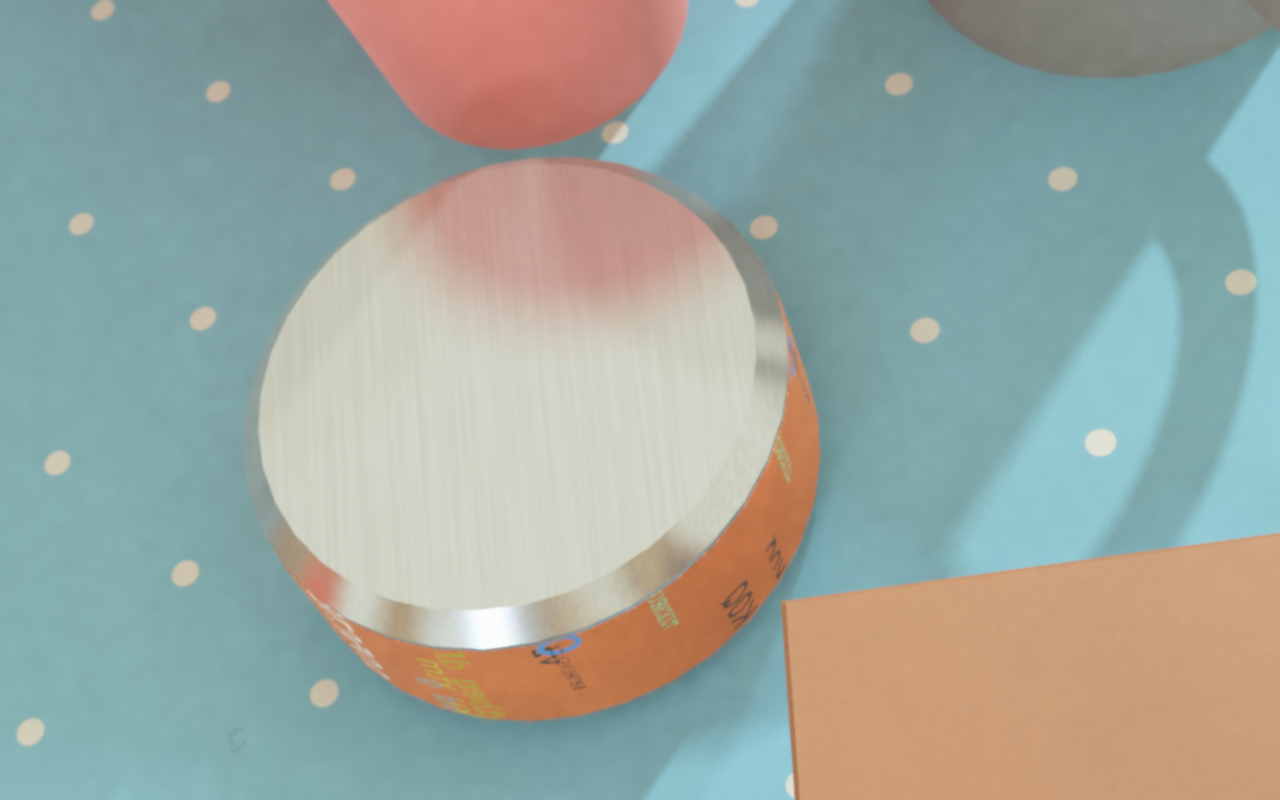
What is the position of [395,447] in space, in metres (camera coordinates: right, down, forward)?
(-0.036, 0.007, 0.378)

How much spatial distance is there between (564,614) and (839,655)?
0.155 ft

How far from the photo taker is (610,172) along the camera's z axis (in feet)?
1.293

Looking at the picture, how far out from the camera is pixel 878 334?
409 millimetres

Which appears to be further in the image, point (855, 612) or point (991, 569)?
point (991, 569)

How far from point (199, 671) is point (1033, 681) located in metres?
0.148

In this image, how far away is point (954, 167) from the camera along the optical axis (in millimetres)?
422

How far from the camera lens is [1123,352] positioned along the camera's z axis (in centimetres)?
39.7

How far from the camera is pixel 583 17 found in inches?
16.43

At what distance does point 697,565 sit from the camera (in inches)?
14.29

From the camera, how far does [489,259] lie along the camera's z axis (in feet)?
1.284

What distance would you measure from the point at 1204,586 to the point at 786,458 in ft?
0.242

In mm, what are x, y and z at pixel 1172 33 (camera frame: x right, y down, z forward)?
(86, -59, 413)

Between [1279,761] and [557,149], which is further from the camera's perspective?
[557,149]

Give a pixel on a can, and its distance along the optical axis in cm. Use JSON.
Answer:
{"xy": [535, 439], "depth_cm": 37.3}

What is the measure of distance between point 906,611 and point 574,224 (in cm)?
9.3

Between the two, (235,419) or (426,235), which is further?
(235,419)

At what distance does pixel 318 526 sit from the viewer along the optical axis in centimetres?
37.4
